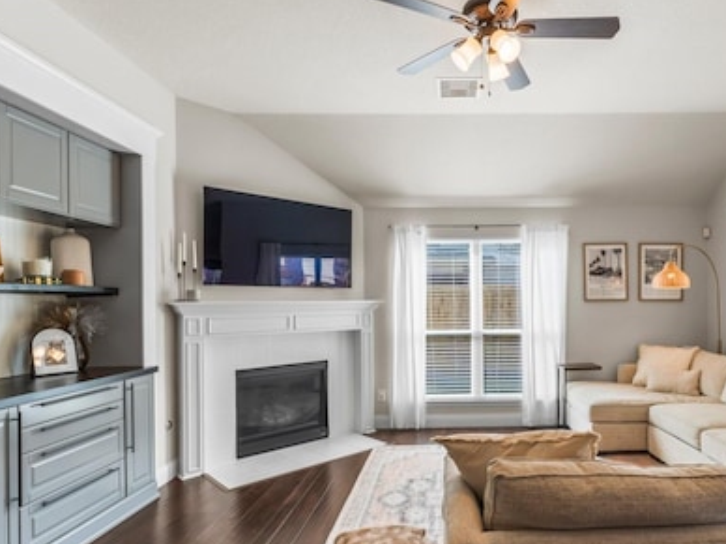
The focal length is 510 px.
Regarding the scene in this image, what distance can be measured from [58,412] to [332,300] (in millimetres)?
2547

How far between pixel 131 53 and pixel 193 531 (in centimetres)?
301

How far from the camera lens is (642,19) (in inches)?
107

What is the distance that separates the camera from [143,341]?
149 inches

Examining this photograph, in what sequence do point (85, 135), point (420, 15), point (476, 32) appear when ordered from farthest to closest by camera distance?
point (85, 135) > point (420, 15) > point (476, 32)

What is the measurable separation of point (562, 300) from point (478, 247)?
41.6 inches

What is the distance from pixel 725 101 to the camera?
12.4 feet

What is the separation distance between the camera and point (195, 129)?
443cm

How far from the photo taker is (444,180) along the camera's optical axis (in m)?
5.04

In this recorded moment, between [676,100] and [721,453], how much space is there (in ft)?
9.01

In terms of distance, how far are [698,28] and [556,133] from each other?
5.48 ft

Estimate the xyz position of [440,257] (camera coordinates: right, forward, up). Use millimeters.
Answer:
(873, 5448, 157)

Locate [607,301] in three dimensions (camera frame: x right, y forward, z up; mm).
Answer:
(2637, 5076, -319)

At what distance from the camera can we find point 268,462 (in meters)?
4.30

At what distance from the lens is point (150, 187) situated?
3.91m

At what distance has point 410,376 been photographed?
5250 millimetres

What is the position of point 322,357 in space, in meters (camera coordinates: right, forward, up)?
(-0.35, 5.04, -0.85)

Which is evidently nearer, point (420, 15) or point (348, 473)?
point (420, 15)

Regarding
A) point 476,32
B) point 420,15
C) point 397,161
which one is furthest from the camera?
point 397,161

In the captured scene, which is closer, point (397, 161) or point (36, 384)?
point (36, 384)

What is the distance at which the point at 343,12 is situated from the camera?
2937 mm

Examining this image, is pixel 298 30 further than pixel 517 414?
No

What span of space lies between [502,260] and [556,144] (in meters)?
1.37
